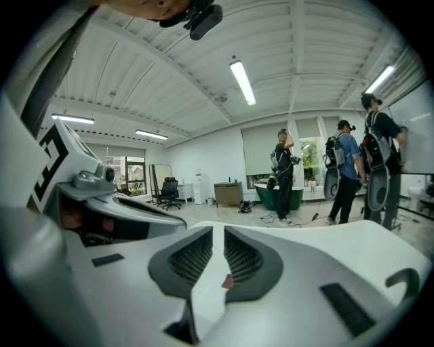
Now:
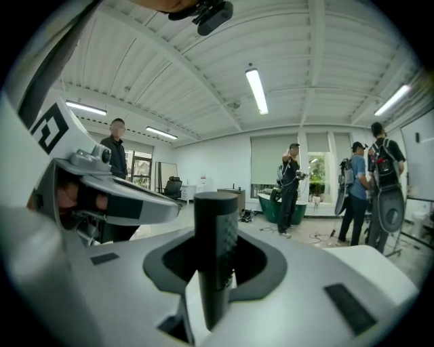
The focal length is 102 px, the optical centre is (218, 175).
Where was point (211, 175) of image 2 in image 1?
[206, 171]
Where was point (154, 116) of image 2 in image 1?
[143, 119]
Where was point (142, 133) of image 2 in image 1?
[131, 137]
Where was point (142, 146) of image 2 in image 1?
[134, 150]
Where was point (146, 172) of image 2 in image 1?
[141, 176]
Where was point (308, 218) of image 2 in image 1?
[306, 202]
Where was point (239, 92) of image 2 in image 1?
[225, 85]
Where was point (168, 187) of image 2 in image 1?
[164, 188]
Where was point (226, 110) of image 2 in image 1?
[214, 104]
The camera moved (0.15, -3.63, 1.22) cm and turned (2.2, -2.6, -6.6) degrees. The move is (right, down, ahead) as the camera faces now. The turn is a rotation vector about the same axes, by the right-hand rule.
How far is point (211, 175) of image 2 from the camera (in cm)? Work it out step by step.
Same point in image 1: (206, 171)
Lens distortion: small
Corrected for the turn = (206, 171) rotated by (-2.2, 2.6, 6.6) degrees = (211, 174)
Shift in y = 174 − 175 = -1 px, too small to triangulate
Depth ≈ 387.6 cm
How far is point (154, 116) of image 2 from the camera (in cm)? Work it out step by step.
Same point in image 1: (143, 119)
Lens distortion: too large to triangulate
Depth ≈ 242.2 cm
